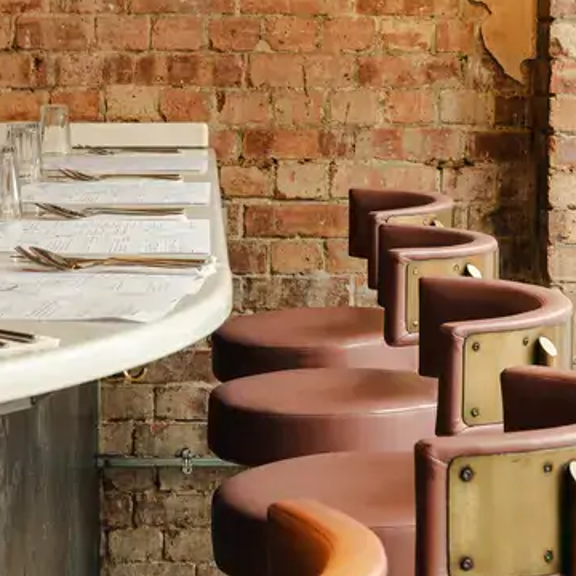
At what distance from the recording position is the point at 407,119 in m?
3.75

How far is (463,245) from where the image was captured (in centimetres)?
247

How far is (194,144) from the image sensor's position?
3.70m

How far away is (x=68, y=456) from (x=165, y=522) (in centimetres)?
114

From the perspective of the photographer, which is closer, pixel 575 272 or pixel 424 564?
pixel 424 564

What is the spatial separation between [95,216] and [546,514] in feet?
3.88

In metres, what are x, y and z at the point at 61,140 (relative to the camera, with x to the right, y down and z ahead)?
(-0.49, -0.32, 3.28)

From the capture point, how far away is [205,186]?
2.83 meters

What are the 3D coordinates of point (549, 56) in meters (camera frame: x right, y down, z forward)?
(0.60, -0.53, 3.50)

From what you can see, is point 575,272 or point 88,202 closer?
point 88,202

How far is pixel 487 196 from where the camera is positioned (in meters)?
3.78

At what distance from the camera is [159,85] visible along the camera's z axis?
3.71 m

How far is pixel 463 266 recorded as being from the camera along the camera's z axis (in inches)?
94.8

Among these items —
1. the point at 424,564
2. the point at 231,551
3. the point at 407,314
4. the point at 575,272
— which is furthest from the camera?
the point at 575,272

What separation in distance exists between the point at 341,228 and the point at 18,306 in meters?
2.22

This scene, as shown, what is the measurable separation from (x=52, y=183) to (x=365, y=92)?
3.64 ft

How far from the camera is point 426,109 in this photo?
3.75 metres

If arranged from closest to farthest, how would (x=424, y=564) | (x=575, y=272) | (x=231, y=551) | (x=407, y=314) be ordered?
(x=424, y=564) → (x=231, y=551) → (x=407, y=314) → (x=575, y=272)

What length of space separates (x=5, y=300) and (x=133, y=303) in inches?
5.6

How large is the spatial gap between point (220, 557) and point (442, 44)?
2.05m

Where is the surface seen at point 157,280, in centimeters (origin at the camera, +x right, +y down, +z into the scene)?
(-15, -1, 176)

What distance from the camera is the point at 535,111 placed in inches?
146

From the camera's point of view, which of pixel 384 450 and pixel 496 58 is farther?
pixel 496 58
